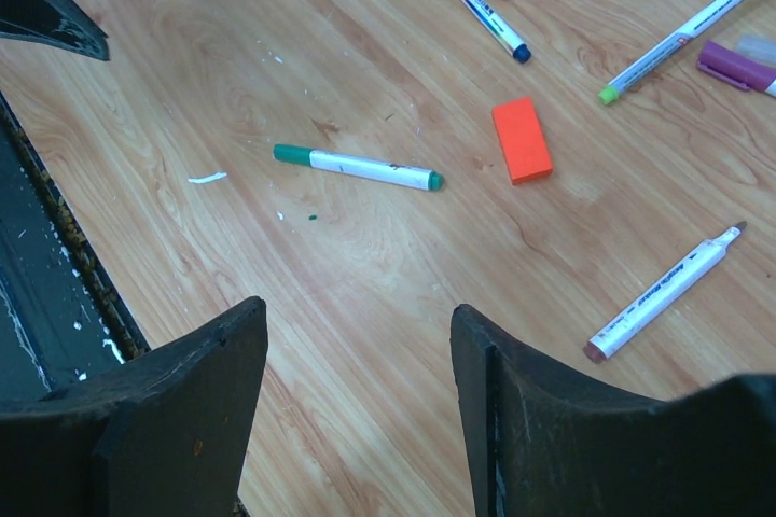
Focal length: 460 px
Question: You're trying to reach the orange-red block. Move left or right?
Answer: right

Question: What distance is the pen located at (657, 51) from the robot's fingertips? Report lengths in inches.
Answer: 10.1 inches

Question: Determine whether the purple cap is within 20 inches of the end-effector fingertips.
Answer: yep

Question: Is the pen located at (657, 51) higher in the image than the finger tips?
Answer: yep

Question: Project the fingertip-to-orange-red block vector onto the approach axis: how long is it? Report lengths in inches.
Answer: 5.6 inches

